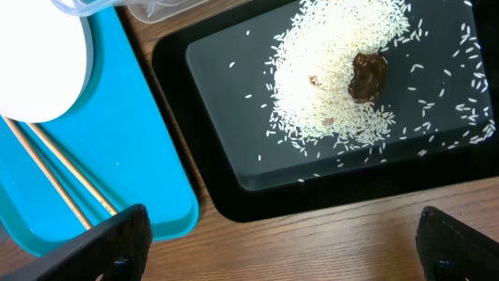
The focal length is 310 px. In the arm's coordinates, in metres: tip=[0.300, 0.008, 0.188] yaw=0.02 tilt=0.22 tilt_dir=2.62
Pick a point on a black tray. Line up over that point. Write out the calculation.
Black tray: at (257, 191)
Spot straight below the gripper: (322, 84)
Gap right in the image ~ -0.065 m
Gap up in the image ~ -0.121 m
Image right, in the arm's axes = (cos(yaw), sin(yaw)) = (cos(0.02), sin(0.02)) = (1.000, 0.020)
Image up, in the arm's axes = (-sin(yaw), cos(yaw)) = (-0.020, 1.000)
Move = gap right * image right + gap up * image up = -0.065 * (1.000, 0.020) + (-0.121) * (-0.020, 1.000) = (-0.063, -0.122) m
Target = tip + move = (0.300, 0.008) + (-0.063, -0.122) = (0.237, -0.114) m
Length of the move = sqrt((-0.063)**2 + (-0.122)**2) = 0.137 m
Lined up before moving (within 0.02 m)? 0.137 >= 0.02, so no
